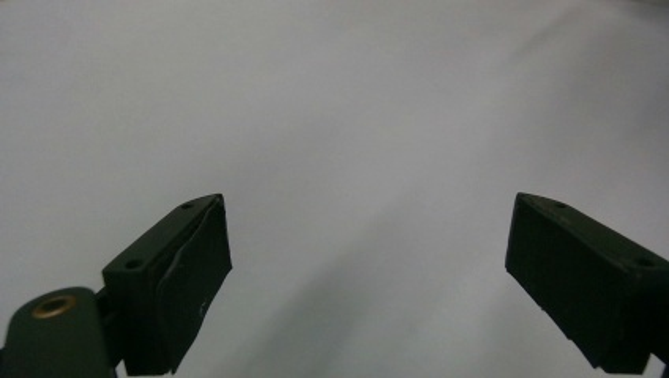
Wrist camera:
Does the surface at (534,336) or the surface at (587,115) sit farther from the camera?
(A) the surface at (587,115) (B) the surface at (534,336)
(A)

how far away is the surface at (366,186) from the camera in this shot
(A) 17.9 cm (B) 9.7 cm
(A)

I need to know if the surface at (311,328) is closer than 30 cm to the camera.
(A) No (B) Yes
(B)

